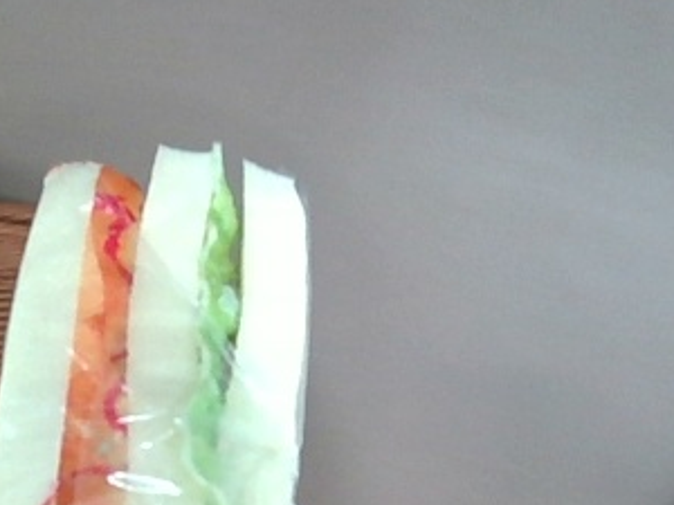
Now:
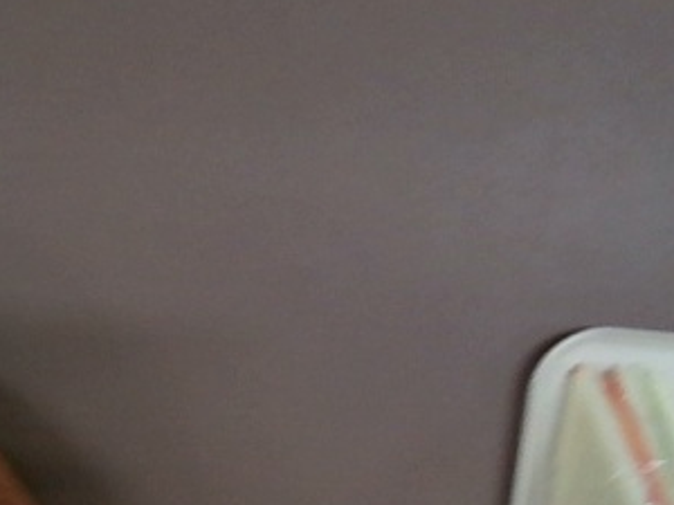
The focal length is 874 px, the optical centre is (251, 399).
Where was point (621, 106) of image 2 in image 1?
out of view
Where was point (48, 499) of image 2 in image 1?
hidden
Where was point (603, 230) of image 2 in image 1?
out of view
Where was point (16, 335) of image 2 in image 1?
hidden
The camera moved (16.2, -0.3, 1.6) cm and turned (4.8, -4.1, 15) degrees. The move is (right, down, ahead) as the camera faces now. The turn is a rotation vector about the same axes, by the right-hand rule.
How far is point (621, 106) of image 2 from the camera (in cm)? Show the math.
Same point in image 1: out of view, so can't triangulate
Depth by eye ≈ 42.8 cm
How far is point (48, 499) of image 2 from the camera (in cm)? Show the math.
Same point in image 1: hidden, so can't triangulate
Depth by eye ≈ 47.2 cm
